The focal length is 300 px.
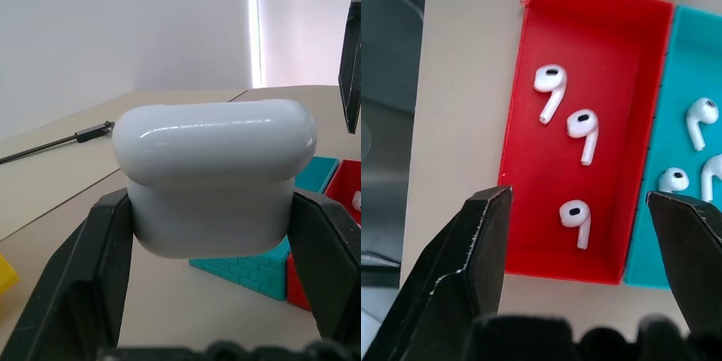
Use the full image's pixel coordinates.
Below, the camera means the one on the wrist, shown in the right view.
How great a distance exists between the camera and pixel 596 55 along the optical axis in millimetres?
178

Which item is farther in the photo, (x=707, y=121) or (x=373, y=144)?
(x=373, y=144)

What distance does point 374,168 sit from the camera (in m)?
0.302

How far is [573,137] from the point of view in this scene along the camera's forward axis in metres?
0.181

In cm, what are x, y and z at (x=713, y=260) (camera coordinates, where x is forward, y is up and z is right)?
(6.3, -1.8, 3.8)

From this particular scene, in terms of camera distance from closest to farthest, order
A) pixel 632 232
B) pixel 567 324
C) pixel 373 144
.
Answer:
pixel 567 324 < pixel 632 232 < pixel 373 144

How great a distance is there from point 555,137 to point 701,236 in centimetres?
12.3

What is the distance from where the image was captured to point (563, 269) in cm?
16.8

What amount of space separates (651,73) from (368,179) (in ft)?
0.918

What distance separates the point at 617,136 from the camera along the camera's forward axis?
18.3 centimetres

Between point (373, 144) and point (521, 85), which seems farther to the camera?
point (373, 144)

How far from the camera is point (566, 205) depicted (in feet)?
0.590

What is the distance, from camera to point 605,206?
0.186 meters

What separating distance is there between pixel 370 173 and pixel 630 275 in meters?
0.265

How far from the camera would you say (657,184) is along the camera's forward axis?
18.5cm

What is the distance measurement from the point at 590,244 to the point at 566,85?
0.321ft

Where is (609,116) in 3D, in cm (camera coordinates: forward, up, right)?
(18.2, 3.9, 4.2)
